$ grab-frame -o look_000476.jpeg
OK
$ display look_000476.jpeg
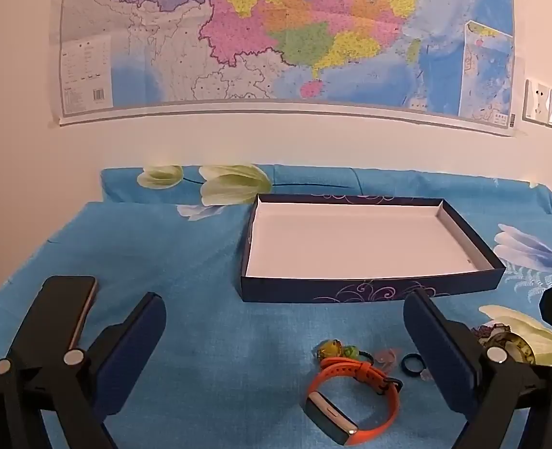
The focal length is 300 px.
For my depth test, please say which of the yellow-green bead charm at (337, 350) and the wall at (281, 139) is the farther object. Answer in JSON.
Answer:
{"estimate": "wall"}
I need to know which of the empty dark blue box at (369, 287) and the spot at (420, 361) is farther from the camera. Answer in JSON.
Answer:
{"estimate": "empty dark blue box at (369, 287)"}
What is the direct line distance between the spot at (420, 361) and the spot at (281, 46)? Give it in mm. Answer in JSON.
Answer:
{"estimate_mm": 459}
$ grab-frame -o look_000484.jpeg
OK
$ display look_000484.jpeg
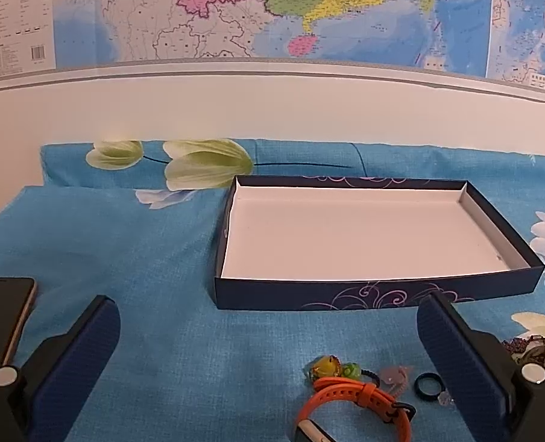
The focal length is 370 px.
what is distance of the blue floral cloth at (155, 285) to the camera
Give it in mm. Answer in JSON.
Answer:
{"estimate_mm": 303}
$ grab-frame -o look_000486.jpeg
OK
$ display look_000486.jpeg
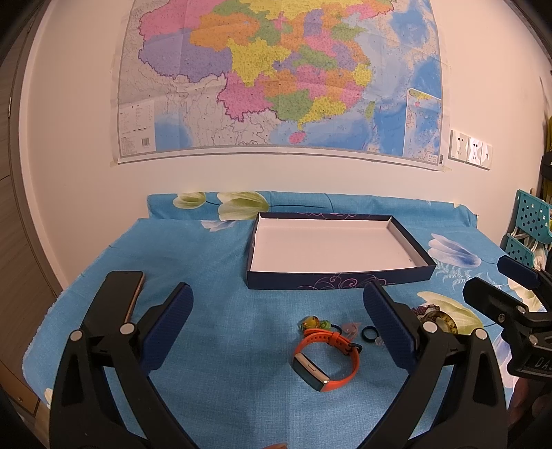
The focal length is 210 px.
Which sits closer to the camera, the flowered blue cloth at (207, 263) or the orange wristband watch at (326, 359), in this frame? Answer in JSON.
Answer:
{"estimate": "orange wristband watch"}
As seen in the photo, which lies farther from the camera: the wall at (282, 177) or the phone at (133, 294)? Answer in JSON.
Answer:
{"estimate": "wall"}
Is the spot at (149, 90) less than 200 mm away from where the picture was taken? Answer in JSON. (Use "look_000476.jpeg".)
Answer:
{"estimate": false}
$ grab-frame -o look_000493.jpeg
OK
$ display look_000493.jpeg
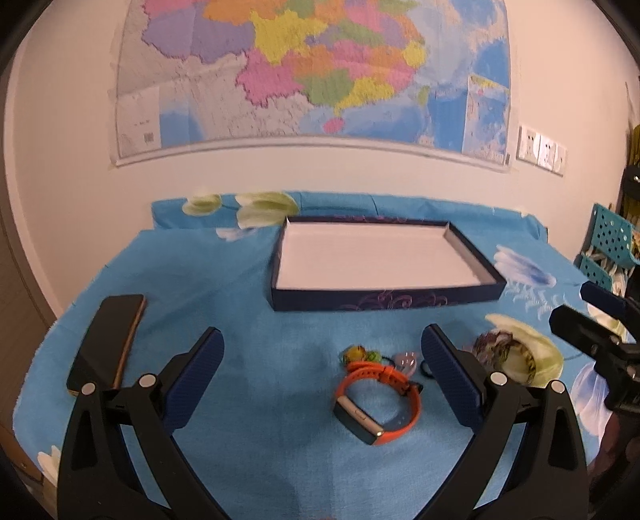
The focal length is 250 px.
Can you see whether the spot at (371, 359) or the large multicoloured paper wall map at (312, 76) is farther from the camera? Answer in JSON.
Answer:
{"estimate": "large multicoloured paper wall map at (312, 76)"}
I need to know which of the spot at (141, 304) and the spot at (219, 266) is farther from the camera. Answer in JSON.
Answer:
{"estimate": "spot at (219, 266)"}
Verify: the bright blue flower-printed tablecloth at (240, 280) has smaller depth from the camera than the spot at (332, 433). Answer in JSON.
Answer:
{"estimate": false}
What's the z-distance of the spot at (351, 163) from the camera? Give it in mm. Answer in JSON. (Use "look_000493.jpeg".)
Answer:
{"estimate_mm": 448}
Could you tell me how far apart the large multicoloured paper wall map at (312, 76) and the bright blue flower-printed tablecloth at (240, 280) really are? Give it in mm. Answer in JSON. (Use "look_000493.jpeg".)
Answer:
{"estimate_mm": 370}
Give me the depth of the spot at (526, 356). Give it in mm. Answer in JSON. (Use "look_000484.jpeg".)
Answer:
{"estimate_mm": 220}
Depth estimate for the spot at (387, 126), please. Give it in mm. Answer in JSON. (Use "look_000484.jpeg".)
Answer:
{"estimate_mm": 496}
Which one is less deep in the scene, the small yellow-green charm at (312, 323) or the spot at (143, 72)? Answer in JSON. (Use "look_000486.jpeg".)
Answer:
{"estimate": "small yellow-green charm at (312, 323)"}
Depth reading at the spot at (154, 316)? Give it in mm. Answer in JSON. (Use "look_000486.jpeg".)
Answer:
{"estimate_mm": 71}
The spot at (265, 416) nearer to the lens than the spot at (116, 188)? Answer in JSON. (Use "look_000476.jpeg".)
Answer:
{"estimate": true}
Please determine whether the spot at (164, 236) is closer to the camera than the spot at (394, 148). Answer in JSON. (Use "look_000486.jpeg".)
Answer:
{"estimate": true}
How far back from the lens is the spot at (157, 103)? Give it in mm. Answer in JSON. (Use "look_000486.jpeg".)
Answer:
{"estimate_mm": 410}
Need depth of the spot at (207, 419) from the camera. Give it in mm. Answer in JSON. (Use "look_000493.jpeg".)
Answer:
{"estimate_mm": 145}
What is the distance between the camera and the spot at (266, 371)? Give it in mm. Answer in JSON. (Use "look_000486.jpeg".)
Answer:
{"estimate_mm": 170}
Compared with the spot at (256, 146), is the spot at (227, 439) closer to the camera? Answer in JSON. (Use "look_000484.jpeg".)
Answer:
{"estimate": true}
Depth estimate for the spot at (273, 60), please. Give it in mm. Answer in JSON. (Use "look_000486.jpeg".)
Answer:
{"estimate_mm": 373}
